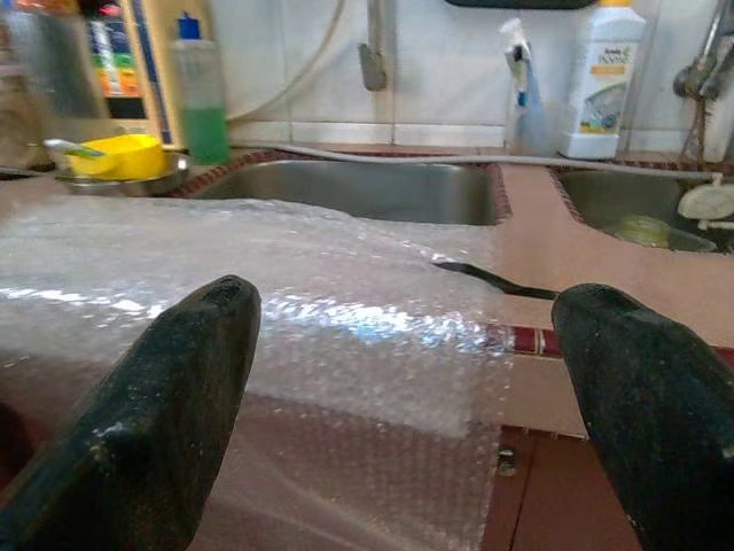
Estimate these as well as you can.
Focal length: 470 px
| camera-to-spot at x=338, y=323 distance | 31.1 cm |
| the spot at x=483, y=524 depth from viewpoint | 33.6 cm |
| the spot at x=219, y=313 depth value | 8.0 cm |
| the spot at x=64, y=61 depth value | 64.1 cm |
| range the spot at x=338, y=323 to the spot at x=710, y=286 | 28.3 cm |
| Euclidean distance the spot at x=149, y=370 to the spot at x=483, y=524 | 34.4 cm |
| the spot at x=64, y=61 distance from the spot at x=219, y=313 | 74.7 cm |
